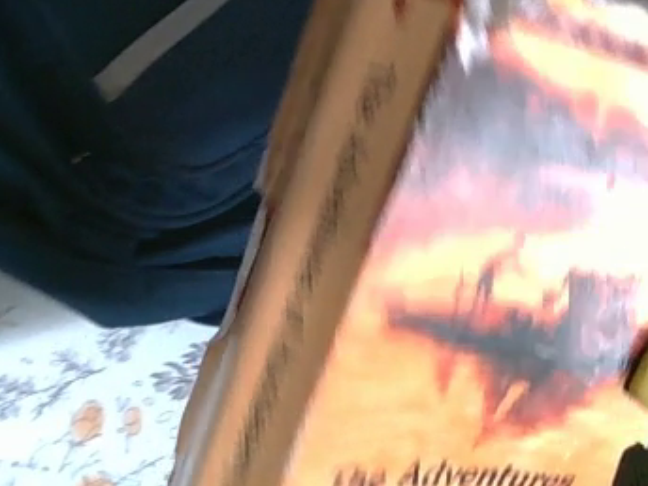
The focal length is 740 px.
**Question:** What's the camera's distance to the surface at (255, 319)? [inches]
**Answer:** 5 inches

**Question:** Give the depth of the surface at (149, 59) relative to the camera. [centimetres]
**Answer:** 23 centimetres

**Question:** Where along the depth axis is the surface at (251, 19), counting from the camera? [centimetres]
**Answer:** 27 centimetres

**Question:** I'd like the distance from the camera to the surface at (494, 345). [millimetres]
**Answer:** 158 millimetres

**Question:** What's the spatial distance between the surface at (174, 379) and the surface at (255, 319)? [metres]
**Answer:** 0.23 metres

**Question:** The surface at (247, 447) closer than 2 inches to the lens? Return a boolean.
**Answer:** False

